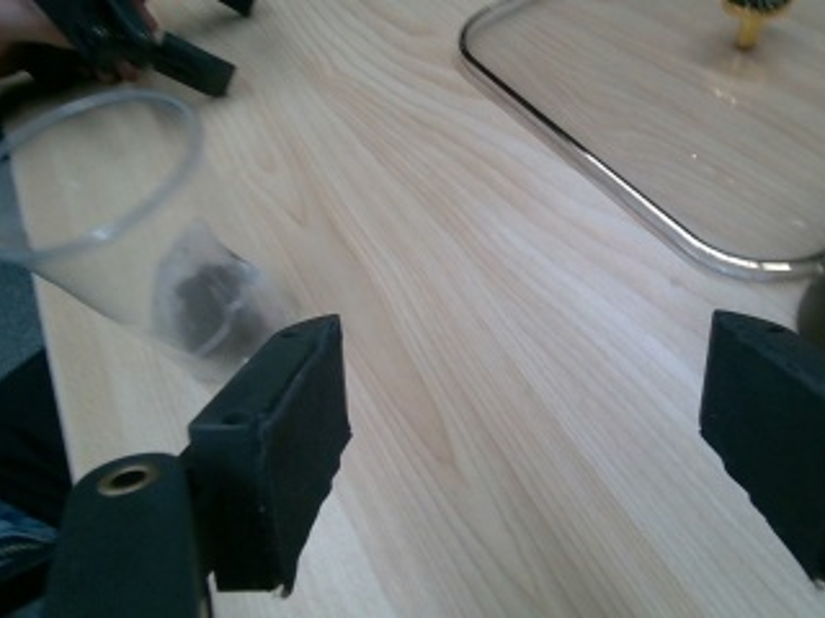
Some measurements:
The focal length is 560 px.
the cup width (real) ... 6.2 centimeters
